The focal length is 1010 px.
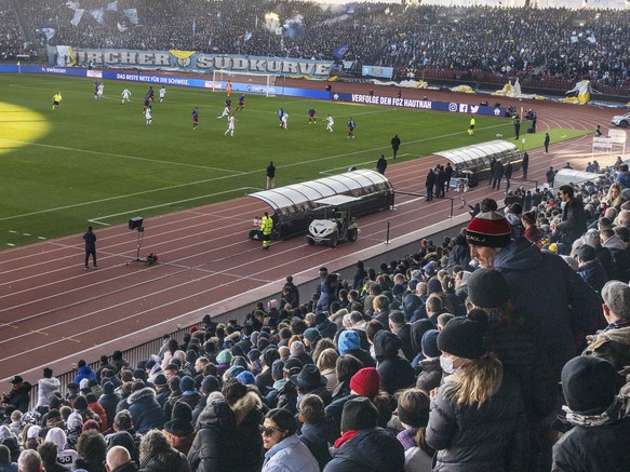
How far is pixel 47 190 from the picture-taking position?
3607 cm

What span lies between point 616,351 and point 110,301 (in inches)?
774

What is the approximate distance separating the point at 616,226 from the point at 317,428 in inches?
199

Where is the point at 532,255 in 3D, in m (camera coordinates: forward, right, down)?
(6.91, 1.48, 0.13)

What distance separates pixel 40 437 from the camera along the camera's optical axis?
11.7m

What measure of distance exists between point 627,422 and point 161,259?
24.3m

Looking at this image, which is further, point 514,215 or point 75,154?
point 75,154

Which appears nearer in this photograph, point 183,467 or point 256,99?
point 183,467

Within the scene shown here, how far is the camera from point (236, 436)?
788cm

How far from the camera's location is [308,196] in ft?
104

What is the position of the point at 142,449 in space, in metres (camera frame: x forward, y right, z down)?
(7.59, -1.26, 1.55)

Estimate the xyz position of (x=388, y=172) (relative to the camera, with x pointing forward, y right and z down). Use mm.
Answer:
(43073, 3150, -2751)

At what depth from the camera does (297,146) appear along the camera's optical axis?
4804 cm

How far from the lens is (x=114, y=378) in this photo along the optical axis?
15.0 metres

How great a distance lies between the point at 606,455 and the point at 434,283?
9766 millimetres

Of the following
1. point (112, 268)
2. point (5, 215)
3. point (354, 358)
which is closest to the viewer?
point (354, 358)

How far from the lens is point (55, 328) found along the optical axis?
2245 cm

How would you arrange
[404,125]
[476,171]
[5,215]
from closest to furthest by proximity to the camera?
1. [5,215]
2. [476,171]
3. [404,125]

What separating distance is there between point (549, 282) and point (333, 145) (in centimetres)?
4182

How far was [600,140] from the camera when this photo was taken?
4454 centimetres

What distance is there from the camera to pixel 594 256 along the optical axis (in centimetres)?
949

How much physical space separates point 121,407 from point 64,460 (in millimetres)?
1189

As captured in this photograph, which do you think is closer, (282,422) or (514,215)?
(282,422)
